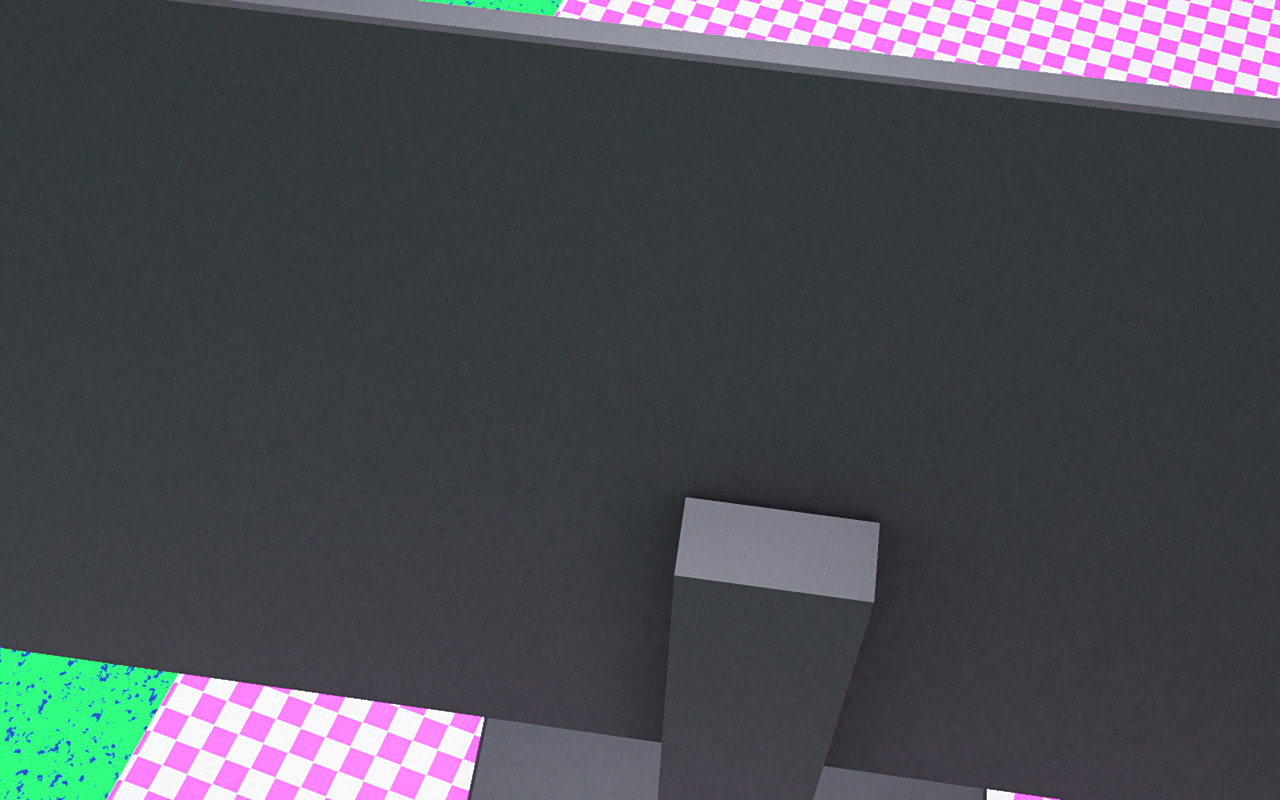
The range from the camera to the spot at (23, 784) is 165 cm.
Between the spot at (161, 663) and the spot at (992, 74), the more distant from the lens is the spot at (161, 663).
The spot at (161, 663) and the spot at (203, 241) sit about 28 cm from each other.
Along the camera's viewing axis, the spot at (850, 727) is 58 cm out.
